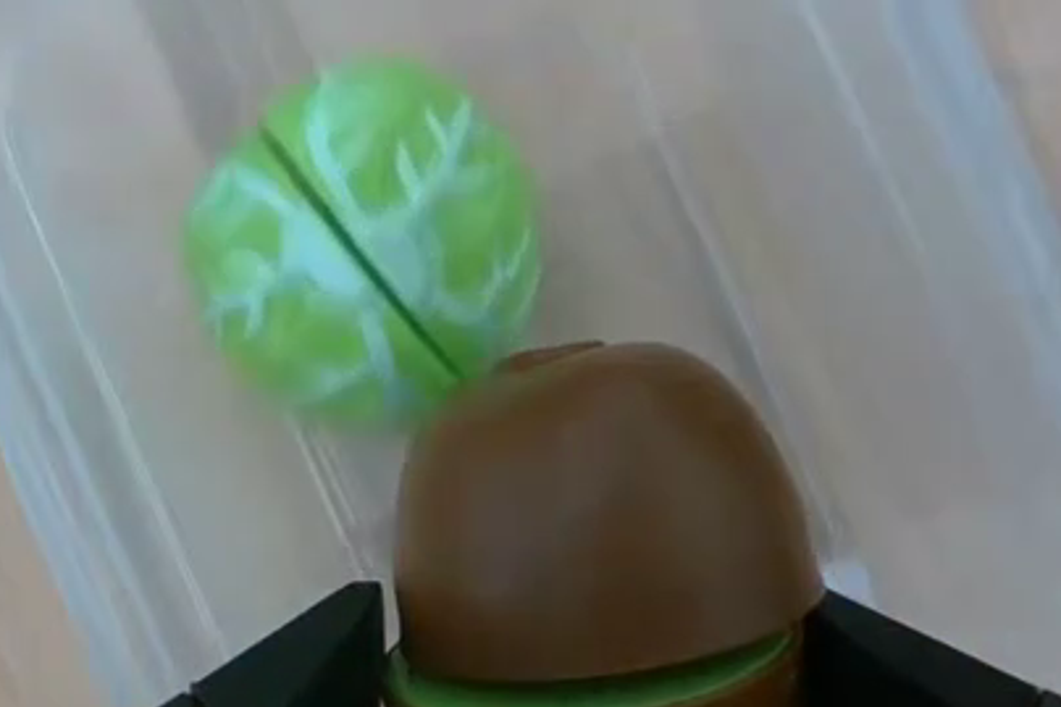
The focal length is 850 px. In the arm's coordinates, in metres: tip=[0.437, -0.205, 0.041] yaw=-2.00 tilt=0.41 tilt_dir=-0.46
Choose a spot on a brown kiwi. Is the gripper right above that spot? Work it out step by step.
Brown kiwi: at (594, 605)
Spot straight below the gripper: (595, 629)
Gap right in the picture ≈ -0.002 m
Gap up in the picture ≈ 0.005 m
Picture right, in the arm's axes = (cos(yaw), sin(yaw)) = (cos(-2.00), sin(-2.00)) = (-0.416, -0.909)
Picture up, in the arm's axes = (-sin(yaw), cos(yaw)) = (0.909, -0.416)
Move = gap right × picture right + gap up × picture up = -0.002 × (-0.416, -0.909) + 0.005 × (0.909, -0.416) = (0.005, 0.000) m
New position = tip + move = (0.437, -0.205) + (0.005, 0.000) = (0.442, -0.205) m
Distance to move = √(0.005² + 0.000²) = 0.005 m
Lined up (within 0.02 m)? 0.005 < 0.02, so yes
